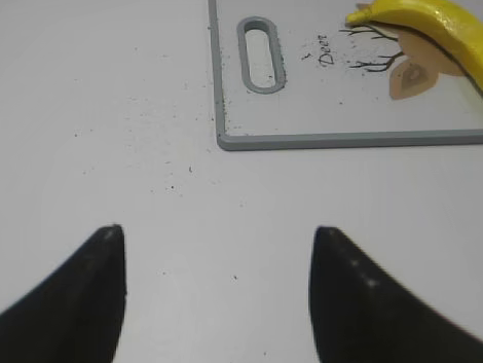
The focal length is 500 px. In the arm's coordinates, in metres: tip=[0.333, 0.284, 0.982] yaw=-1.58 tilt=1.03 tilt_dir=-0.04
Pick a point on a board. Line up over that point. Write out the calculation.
Board: pixel (225, 64)
Where the gripper would land: below the image
Gap right in the image ≈ 0.022 m
Gap up in the image ≈ 0.305 m
Image right, in the arm's axes = (cos(yaw), sin(yaw)) = (cos(-1.58), sin(-1.58)) = (-0.009, -1.000)
Image up, in the arm's axes = (-sin(yaw), cos(yaw)) = (1.000, -0.009)
Move = gap right × image right + gap up × image up = 0.022 × (-0.009, -1.000) + 0.305 × (1.000, -0.009) = (0.305, -0.025) m
Target = tip + move = (0.333, 0.284) + (0.305, -0.025) = (0.638, 0.259) m
Length of the move = √(0.305² + (-0.025)²) = 0.306 m
Already lined up (within 0.02 m)? 0.306 ≥ 0.02, so no
